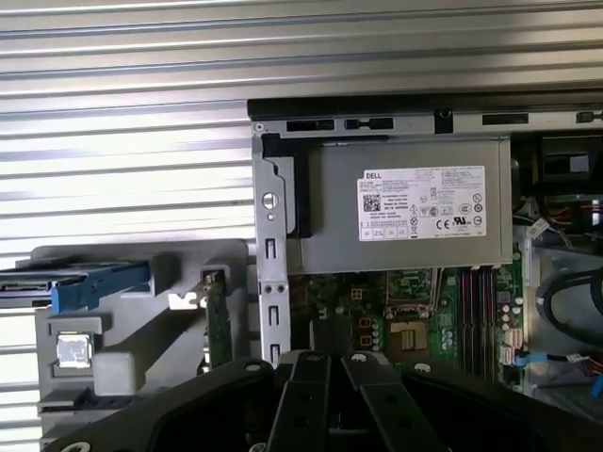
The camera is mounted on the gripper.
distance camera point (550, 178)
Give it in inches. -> Point (550, 178) sits about 9.0 inches away.
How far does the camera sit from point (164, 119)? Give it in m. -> I'd say 0.373 meters.
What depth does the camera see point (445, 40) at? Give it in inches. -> Roughly 14.6 inches from the viewpoint.
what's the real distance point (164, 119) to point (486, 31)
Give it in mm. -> Estimated: 336 millimeters.
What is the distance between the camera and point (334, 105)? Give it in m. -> About 0.210 meters.
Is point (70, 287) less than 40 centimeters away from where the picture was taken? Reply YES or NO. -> YES
